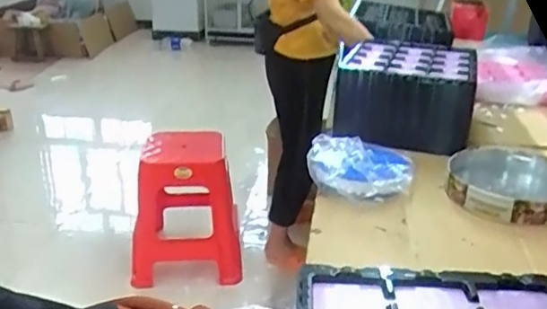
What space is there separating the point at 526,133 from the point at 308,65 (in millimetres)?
739

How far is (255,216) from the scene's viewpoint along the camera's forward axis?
9.419ft

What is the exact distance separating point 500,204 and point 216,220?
1.337m

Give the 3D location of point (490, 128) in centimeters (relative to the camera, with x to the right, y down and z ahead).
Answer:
(59.3, -7.2, 157.3)

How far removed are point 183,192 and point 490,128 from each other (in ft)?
3.552

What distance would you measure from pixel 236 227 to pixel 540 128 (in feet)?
3.893

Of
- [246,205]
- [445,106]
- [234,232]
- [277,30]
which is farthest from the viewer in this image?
[246,205]

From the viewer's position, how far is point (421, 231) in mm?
1079

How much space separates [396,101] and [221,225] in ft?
3.536

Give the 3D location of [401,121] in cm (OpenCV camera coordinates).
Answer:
(32.1, -8.2, 144.2)

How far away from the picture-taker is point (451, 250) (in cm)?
102.1

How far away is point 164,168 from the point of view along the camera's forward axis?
194.3 cm

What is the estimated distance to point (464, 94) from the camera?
1.311 meters

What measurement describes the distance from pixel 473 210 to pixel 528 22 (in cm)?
152.7

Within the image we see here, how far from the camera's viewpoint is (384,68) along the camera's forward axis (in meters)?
1.449

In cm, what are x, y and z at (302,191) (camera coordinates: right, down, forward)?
(10.7, 13.7, 210.8)

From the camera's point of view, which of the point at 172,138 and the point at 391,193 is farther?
the point at 172,138

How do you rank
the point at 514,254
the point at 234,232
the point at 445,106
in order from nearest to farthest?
the point at 514,254, the point at 445,106, the point at 234,232

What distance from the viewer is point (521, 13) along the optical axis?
233.5 centimetres

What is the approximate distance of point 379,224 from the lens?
3.624ft

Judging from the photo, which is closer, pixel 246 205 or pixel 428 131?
pixel 428 131

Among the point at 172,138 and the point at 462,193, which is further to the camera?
the point at 172,138

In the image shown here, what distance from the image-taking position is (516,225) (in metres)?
1.099
